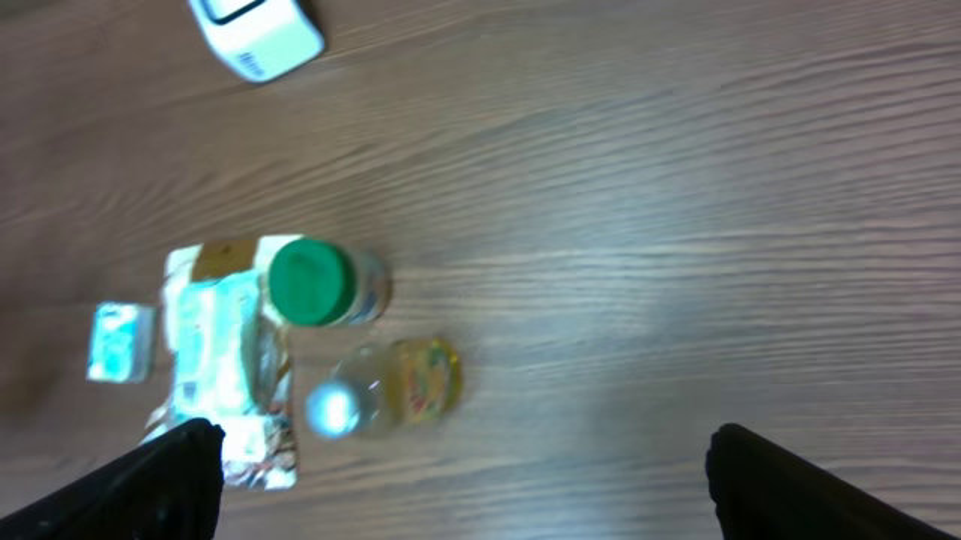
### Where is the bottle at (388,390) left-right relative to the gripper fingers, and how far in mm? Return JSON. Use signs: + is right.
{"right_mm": -53}

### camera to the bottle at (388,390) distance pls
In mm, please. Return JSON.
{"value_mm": 286}

